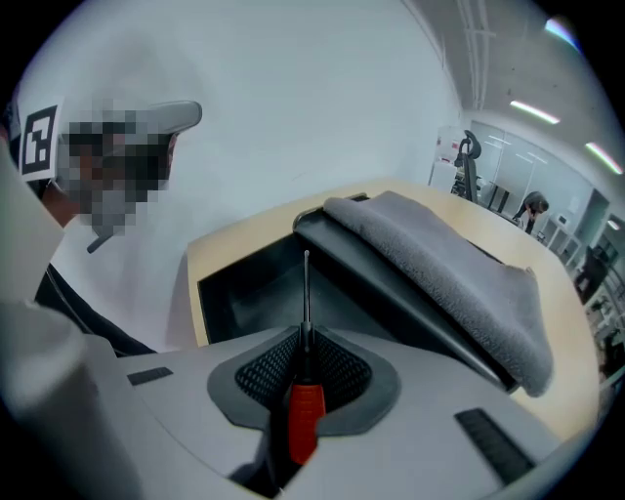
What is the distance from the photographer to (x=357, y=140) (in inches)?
20.42

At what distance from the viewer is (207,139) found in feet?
0.803

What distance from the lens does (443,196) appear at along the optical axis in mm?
523

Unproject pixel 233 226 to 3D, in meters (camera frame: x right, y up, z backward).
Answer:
(-0.203, 0.068, -0.357)

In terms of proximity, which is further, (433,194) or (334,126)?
(433,194)

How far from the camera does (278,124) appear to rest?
32.4cm

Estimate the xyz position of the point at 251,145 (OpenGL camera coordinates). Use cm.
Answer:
(-15.4, 27.4, -31.4)

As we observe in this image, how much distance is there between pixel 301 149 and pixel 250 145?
160 mm

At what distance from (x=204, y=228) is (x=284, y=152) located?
0.305 metres

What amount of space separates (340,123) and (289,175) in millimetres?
288

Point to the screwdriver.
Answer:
(305, 415)

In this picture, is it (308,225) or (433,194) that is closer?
(308,225)

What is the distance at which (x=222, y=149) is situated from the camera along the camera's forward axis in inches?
10.95

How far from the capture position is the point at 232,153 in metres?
0.298

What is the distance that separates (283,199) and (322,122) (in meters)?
0.295

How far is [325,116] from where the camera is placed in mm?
387

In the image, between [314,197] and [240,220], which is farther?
[314,197]

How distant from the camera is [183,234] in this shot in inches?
11.88
